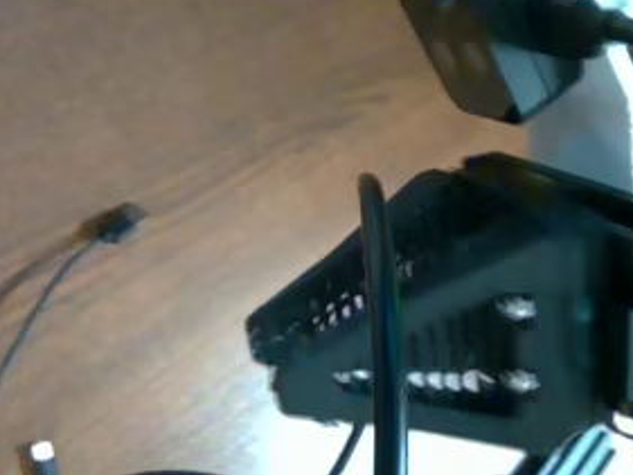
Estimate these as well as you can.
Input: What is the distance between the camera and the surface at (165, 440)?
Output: 44.1 centimetres
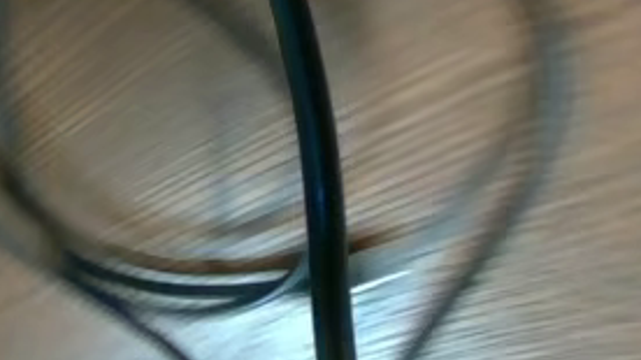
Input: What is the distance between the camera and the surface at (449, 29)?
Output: 12.7 centimetres
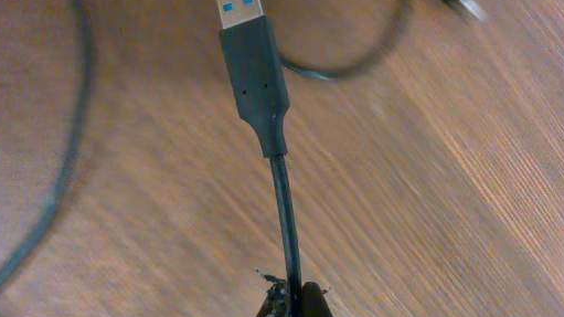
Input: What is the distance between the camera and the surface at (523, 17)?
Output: 20.2 centimetres
